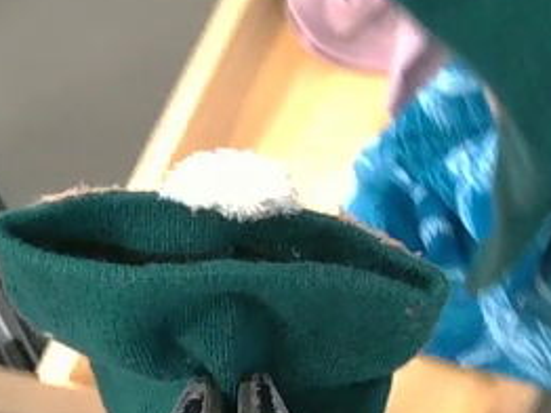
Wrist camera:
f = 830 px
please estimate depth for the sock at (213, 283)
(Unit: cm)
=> Somewhere near 12.4 centimetres.
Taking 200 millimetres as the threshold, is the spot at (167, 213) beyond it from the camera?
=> no
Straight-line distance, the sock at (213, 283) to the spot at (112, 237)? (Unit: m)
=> 0.020 metres
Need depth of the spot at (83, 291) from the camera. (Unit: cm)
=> Somewhere near 12.4 centimetres.
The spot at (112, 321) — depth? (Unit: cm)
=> The spot at (112, 321) sits about 12.7 centimetres away.
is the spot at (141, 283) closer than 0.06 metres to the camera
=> no
